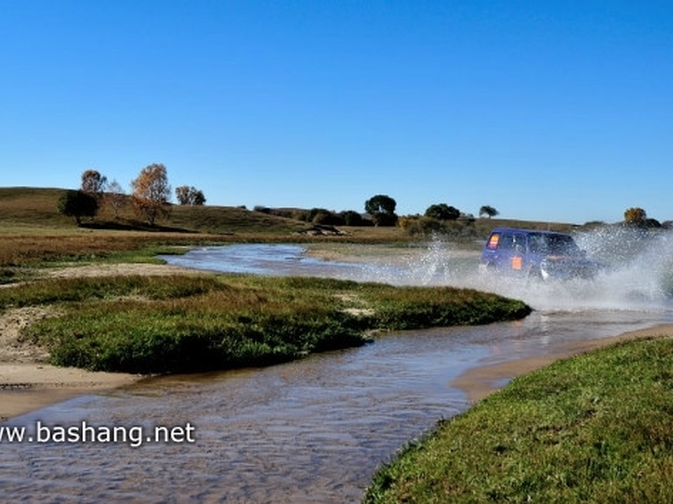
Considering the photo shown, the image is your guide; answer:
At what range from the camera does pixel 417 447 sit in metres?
8.44

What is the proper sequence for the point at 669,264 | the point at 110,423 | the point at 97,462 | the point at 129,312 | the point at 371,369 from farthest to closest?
the point at 669,264
the point at 129,312
the point at 371,369
the point at 110,423
the point at 97,462

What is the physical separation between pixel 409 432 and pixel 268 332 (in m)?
7.46

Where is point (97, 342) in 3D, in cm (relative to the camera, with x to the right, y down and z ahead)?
(-470, 178, 1446)

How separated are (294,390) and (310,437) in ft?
9.64

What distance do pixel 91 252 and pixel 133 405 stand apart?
39.2 metres

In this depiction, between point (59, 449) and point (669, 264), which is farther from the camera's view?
point (669, 264)

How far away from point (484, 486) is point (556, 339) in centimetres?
1342

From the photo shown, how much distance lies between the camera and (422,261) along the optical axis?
183ft

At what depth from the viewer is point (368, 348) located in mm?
17395

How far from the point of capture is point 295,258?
5969cm

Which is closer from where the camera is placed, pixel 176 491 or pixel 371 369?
pixel 176 491

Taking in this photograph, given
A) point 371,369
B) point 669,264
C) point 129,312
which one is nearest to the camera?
point 371,369

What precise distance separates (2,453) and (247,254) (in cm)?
5785

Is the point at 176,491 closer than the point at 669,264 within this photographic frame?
Yes

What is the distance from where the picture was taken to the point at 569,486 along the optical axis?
21.2 feet

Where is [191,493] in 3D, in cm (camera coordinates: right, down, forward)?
(-145, 242, 737)

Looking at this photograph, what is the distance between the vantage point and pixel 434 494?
656cm

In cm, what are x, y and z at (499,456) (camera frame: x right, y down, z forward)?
(163, 205, 744)

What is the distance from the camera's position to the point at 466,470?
703 cm

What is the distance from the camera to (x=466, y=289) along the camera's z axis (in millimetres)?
27374

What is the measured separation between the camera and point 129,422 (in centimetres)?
1007

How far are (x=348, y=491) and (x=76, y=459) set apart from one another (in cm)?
324
